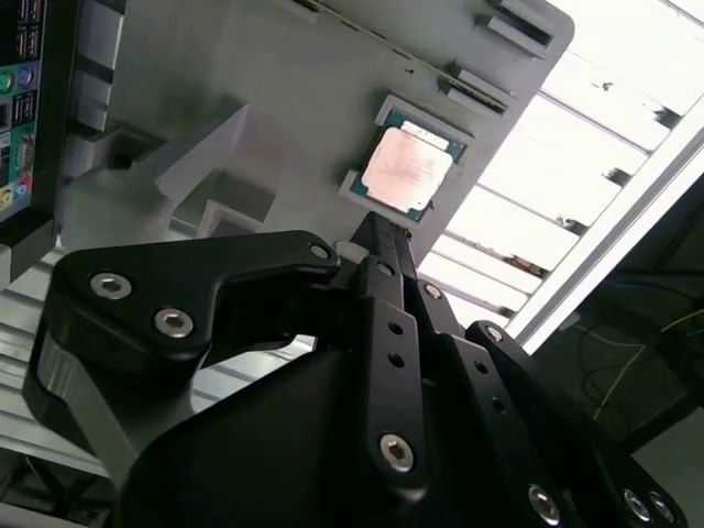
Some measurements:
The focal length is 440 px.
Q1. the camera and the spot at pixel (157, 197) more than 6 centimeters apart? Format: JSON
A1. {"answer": true}

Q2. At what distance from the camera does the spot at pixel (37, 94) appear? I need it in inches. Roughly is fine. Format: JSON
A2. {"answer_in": 9}

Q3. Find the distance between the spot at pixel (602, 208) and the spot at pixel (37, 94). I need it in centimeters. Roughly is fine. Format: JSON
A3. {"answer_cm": 34}

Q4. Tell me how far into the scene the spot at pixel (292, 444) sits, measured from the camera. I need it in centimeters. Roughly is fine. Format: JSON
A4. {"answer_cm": 7}

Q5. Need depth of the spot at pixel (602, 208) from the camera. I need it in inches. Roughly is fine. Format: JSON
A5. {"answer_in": 11}

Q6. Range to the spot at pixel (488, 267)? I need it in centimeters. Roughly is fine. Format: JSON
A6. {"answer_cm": 31}

